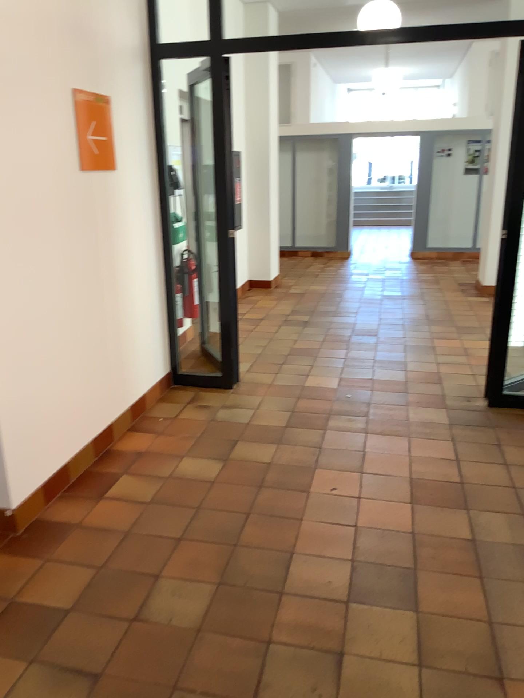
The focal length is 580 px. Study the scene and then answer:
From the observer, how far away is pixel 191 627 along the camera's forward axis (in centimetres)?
207

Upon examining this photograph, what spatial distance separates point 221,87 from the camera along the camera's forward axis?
3855mm

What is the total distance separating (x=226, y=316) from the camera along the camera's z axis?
14.0ft

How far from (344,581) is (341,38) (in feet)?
10.1

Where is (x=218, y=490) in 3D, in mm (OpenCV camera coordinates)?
(-218, 768, 2971)

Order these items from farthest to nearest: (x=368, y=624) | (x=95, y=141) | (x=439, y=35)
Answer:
(x=439, y=35)
(x=95, y=141)
(x=368, y=624)

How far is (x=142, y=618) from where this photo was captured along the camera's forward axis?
2.12 metres

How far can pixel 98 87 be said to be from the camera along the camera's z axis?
3223mm

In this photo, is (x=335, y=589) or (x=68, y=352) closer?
(x=335, y=589)

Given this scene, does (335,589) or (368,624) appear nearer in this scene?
(368,624)

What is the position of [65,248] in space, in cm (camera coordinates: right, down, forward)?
(-101, -48, 298)

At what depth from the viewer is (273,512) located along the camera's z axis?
2.77 meters

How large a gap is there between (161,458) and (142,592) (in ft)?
3.70

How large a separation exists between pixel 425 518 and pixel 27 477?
188 centimetres

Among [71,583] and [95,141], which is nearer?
[71,583]

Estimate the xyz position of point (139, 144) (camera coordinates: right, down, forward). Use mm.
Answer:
(-794, -1285, 3777)

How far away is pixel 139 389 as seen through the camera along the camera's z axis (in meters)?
4.06

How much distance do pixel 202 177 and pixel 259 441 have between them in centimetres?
237

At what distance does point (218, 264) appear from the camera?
4105 millimetres

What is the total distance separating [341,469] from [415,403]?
3.62ft

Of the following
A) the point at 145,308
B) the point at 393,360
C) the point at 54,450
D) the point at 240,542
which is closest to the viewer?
the point at 240,542

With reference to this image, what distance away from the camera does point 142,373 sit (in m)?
4.09

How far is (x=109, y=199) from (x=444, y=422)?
2511 millimetres
